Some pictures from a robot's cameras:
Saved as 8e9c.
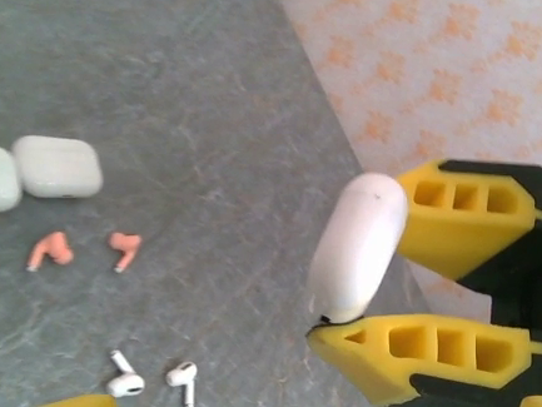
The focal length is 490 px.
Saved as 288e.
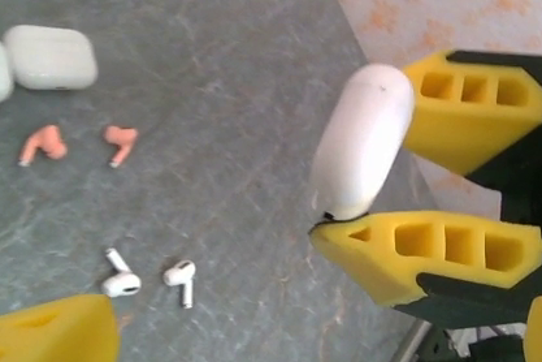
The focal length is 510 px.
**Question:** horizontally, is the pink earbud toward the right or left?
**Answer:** left

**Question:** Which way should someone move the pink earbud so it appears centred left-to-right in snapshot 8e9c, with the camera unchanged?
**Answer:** right

